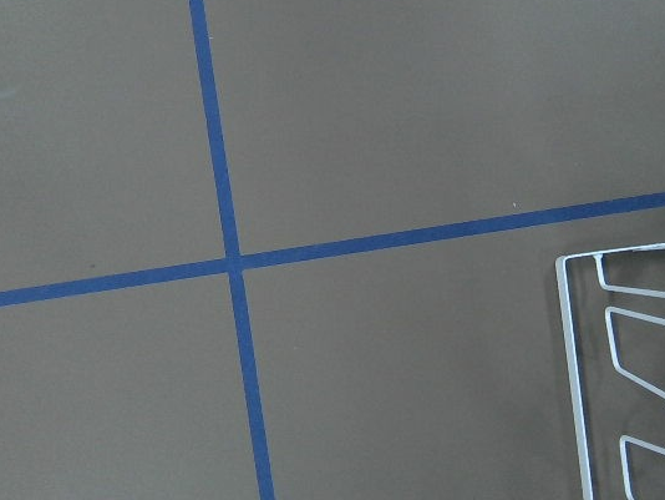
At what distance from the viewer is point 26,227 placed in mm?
414

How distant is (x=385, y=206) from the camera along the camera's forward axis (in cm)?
40.7

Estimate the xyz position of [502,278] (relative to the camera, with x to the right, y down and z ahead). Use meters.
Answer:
(0.120, 0.020, 0.403)

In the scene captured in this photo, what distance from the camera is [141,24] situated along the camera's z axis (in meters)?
0.414

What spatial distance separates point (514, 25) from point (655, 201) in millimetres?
160

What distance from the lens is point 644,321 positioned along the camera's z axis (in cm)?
40.0

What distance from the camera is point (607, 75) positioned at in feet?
1.327

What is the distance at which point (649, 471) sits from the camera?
397 mm

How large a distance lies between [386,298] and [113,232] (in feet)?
0.647

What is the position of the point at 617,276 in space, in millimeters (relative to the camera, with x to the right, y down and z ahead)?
(200, 18, 400)

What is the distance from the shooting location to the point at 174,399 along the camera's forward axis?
40.8 cm

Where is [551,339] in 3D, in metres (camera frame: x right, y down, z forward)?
(0.153, 0.063, 0.401)

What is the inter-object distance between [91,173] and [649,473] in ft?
1.456

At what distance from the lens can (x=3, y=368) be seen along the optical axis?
0.413 meters

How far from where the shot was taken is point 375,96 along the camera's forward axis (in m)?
0.409

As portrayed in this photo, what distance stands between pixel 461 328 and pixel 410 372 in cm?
4.7

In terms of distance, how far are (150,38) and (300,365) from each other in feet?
0.838

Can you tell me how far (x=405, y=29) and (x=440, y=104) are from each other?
0.059 metres
